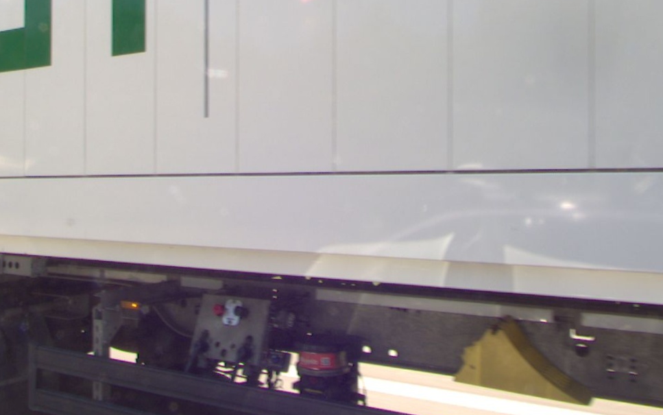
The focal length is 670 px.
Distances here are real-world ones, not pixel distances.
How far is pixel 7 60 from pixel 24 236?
82 cm

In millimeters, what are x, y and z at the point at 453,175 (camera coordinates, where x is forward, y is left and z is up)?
(2110, -373, 95)

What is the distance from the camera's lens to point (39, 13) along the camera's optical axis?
295cm

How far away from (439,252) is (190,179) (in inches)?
39.5

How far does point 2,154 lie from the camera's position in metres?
3.07

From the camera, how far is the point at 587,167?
6.42 feet

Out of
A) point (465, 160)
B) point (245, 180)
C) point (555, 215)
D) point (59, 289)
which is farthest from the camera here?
point (59, 289)

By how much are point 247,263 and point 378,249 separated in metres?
0.55

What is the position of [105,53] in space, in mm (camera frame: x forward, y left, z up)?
(2740, 950, 623)

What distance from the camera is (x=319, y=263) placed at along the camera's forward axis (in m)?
2.39

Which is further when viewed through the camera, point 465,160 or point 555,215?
point 465,160

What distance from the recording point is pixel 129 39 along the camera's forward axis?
2675 mm

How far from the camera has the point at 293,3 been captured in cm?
237

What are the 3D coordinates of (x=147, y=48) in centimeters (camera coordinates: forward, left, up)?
(264, 74, 61)

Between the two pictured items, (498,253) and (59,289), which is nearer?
(498,253)

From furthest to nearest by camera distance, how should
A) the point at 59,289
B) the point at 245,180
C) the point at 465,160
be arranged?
the point at 59,289, the point at 245,180, the point at 465,160

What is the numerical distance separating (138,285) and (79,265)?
0.42 meters

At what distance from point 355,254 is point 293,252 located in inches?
9.6

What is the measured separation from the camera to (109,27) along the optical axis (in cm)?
273

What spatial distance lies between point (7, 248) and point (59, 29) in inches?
41.5

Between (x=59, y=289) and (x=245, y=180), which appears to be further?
(x=59, y=289)

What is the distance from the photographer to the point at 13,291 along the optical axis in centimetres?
314

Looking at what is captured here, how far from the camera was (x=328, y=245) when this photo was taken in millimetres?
2316
